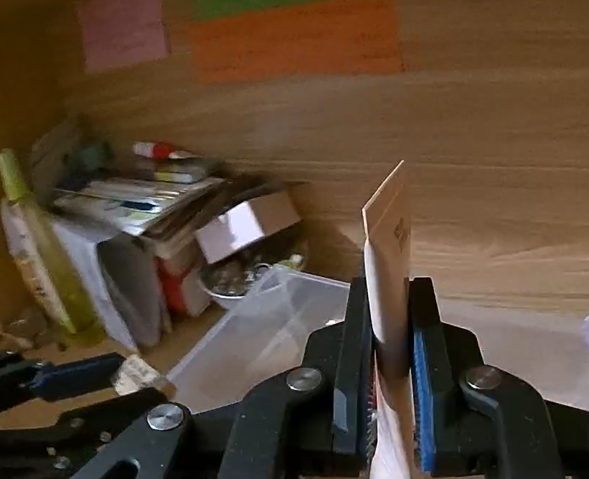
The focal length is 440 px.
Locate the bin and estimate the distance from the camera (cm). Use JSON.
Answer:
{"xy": [220, 353], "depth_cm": 31.9}

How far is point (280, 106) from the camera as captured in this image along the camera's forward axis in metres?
0.392

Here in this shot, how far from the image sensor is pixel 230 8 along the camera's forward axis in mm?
360

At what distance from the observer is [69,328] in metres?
0.435

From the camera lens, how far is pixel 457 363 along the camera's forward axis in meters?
0.082

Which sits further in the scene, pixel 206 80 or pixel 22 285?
pixel 22 285

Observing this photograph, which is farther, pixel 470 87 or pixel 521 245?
pixel 521 245

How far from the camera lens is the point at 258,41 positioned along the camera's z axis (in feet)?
1.198

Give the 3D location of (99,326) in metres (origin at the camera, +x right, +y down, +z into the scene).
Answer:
(-0.221, 0.100, 0.456)

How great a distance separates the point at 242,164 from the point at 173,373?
0.233m

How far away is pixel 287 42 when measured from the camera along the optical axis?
0.353 m

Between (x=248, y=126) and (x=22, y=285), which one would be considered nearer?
(x=248, y=126)

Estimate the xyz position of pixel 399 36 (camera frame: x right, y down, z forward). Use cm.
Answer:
(7.7, -15.5, 30.8)

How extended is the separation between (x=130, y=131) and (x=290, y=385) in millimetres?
489

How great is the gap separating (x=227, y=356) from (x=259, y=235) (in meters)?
0.109

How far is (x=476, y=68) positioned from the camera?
29.3 centimetres

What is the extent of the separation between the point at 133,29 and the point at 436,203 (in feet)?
1.192

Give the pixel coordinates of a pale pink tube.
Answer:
(389, 281)

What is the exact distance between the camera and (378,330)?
3.69 inches
